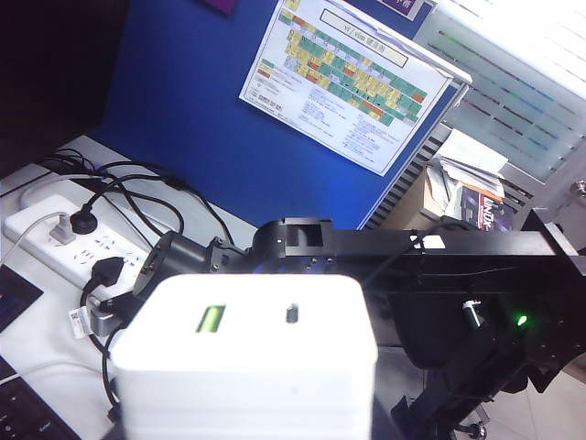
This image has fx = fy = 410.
Query: Depth reading at the spot at pixel (504, 143)? No need to be exact.
Result: 1916 mm
Query: Distance of the spot at pixel (504, 143) relative to the spot at pixel (573, 102)? No need to be exact.
Result: 304 mm
Query: Depth to the spot at pixel (482, 109), please. No need to be exact.
Result: 1867 mm
Query: What's the distance from my viewpoint to the spot at pixel (188, 17)? No need to be exact.
Result: 683 mm
Query: What distance separates the spot at pixel (188, 17) from the spot at pixel (482, 109)? No need to be exact.
Result: 1558 mm
